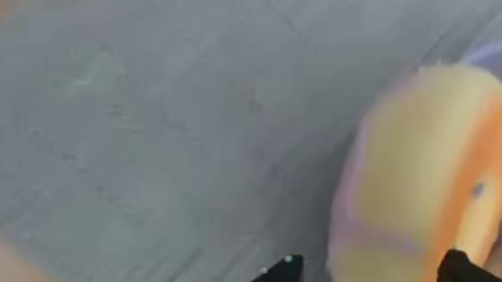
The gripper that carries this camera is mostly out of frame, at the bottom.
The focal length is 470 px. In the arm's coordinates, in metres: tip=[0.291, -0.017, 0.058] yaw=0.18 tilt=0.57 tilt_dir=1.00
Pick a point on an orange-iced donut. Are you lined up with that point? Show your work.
Orange-iced donut: pixel (425, 211)
Where the gripper would land: (329, 270)
Offset right in the picture ≈ 0.018 m
Offset up in the picture ≈ 0.015 m
Picture right, in the arm's axes = (cos(yaw), sin(yaw)) = (cos(0.18), sin(0.18)) = (0.984, 0.179)
Picture up, in the arm's axes = (-sin(yaw), cos(yaw)) = (-0.179, 0.984)
Move = offset right × picture right + offset up × picture up = 0.018 × (0.984, 0.179) + 0.015 × (-0.179, 0.984) = (0.015, 0.018) m
Goal = tip + move = (0.291, -0.017) + (0.015, 0.018) = (0.306, 0.001) m
Length of the move = √(0.015² + 0.018²) = 0.023 m
Lined up (within 0.02 m)? 0.023 ≥ 0.02, so no
